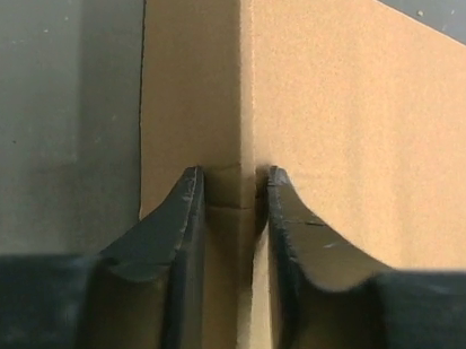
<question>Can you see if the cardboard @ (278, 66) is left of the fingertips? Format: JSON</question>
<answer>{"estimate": false}</answer>
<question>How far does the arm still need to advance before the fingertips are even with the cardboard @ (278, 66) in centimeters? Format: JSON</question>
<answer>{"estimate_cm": 3.3}</answer>
